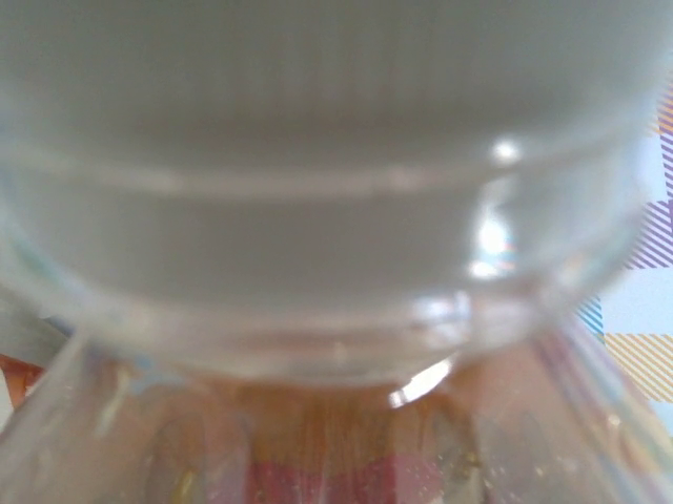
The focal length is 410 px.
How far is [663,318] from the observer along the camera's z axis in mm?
535

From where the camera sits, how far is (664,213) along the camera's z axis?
21.10 inches

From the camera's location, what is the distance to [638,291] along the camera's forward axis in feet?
1.809

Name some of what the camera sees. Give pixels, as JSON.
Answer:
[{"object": "clear bottle wall", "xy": [337, 210]}]

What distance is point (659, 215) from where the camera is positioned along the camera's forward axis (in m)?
0.538

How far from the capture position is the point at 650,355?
54.3 centimetres
